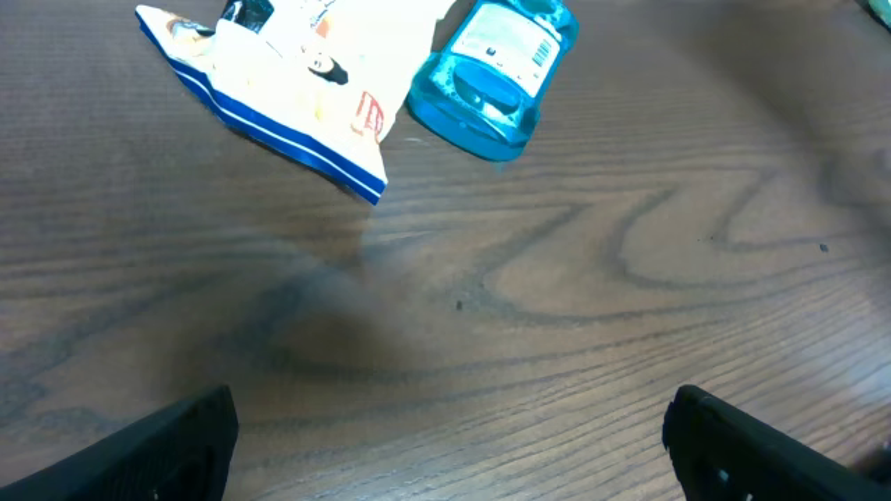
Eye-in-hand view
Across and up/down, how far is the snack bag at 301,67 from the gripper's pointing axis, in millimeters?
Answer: Shift 67 mm left and 57 mm up.
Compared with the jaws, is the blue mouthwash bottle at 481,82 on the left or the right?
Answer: Right, no doubt.
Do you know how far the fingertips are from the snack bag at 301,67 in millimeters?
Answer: My estimate: 174 mm.
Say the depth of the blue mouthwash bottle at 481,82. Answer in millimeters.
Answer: Estimated at 260 mm.
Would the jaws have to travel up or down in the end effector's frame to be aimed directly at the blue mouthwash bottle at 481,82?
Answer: You'd move up.
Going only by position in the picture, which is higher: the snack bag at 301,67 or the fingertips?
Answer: In the picture, the snack bag at 301,67 appears higher than the fingertips.
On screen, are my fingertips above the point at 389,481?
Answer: Yes.
